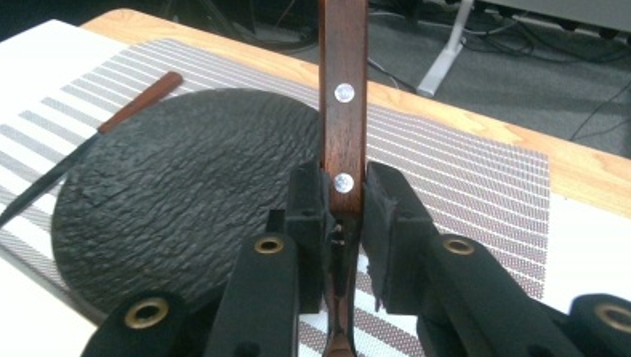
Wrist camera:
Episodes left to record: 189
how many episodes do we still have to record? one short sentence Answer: There are 189 episodes left to record.
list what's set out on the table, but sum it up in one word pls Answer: Tableware
Estimate the camera's range to the point near (343,95). In cm, please. Use a full sentence. Answer: The depth of the point near (343,95) is 9 cm.
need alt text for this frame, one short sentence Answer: A robot gripper holds a wooden-handled utensil over a table with a round black plate on a striped placemat.
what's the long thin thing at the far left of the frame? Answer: Knife with a wooden handle
